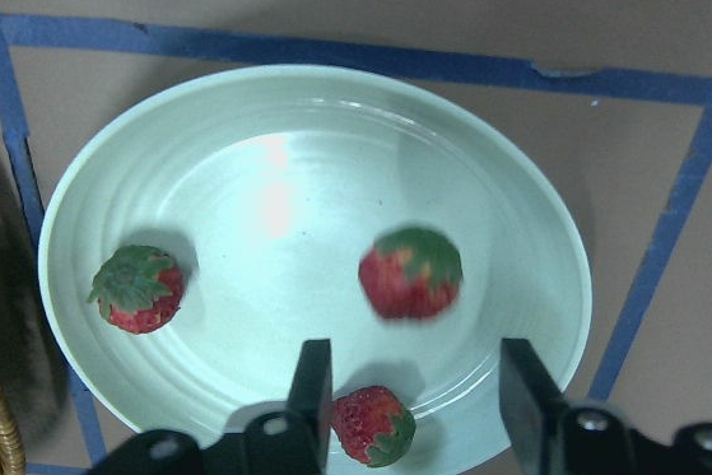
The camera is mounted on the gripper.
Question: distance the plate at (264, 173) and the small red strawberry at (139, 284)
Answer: roughly 60 mm

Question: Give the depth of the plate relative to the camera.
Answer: roughly 203 mm

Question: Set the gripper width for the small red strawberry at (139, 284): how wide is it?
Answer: roughly 30 mm

